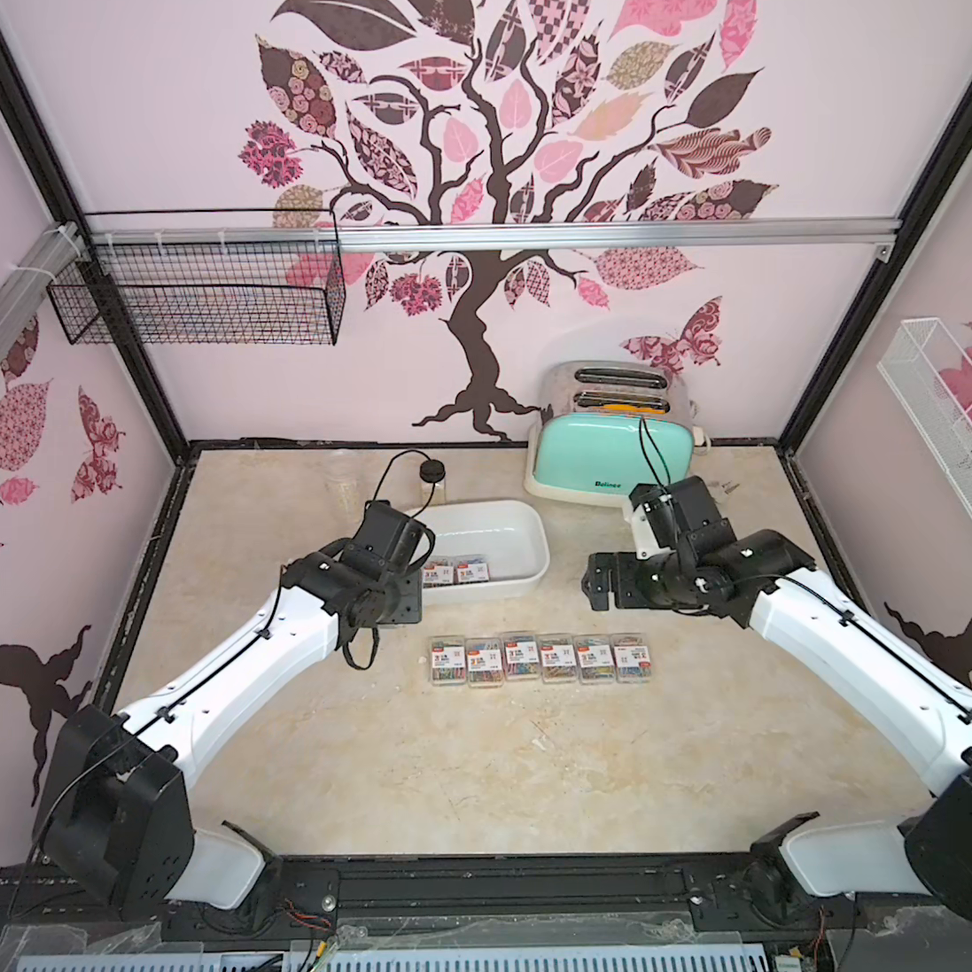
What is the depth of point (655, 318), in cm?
108.1
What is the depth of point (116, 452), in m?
1.06
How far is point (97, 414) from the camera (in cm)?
100.5
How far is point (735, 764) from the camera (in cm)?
85.9
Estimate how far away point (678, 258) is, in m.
1.00
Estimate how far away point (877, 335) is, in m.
1.04
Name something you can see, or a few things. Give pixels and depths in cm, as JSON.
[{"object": "paper clip box", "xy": [633, 664], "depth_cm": 92.3}, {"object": "paper clip box side-left", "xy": [482, 659], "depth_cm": 92.9}, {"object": "paper clip box", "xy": [596, 654], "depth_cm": 93.1}, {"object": "paper clip box", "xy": [520, 652], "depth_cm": 93.3}, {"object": "paper clip box", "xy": [558, 652], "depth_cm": 93.4}, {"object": "paper clip box", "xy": [447, 655], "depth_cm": 93.0}]
